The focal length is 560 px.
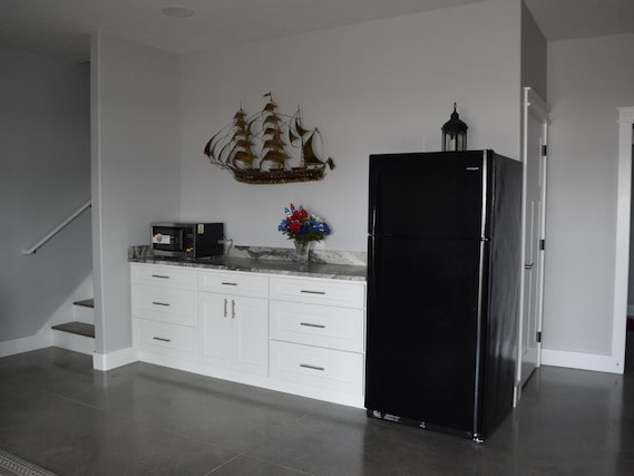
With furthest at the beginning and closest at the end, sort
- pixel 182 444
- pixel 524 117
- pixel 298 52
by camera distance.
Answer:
pixel 298 52 → pixel 524 117 → pixel 182 444

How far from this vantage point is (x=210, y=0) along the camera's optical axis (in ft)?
11.9

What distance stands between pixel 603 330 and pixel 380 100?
2.55m

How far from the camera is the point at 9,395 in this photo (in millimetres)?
3843

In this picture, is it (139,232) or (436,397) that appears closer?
(436,397)

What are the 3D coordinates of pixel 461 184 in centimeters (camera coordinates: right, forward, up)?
(79, 308, 29)

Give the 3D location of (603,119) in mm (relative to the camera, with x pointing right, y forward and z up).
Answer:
(2262, 4465, 934)

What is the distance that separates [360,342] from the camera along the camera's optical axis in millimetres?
3578

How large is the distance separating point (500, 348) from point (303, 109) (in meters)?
2.29

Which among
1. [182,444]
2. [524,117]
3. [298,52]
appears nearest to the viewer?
[182,444]

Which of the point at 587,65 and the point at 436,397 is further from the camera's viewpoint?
the point at 587,65

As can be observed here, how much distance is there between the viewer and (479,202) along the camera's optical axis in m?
3.03

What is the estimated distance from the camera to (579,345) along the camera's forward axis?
15.0ft

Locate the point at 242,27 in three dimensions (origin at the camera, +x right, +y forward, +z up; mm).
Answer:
(-557, 4195, 1571)

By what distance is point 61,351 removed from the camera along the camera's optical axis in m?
4.94

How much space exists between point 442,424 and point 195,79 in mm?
3494

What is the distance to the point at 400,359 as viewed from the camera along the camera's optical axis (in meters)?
3.30

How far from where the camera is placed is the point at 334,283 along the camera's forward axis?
364 centimetres

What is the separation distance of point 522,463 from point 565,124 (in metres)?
2.84

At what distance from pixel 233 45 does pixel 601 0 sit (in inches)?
107

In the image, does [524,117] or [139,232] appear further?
[139,232]

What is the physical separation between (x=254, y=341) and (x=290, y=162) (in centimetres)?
144

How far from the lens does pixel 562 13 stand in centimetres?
386
